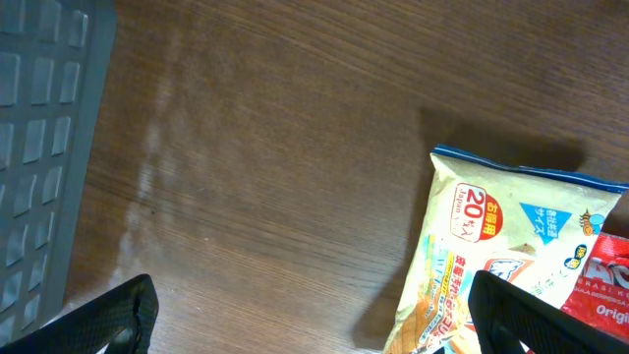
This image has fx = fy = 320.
Distance from the end of the fingers to the yellow snack bag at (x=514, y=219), please. Use inches.
=> roughly 7.1 in
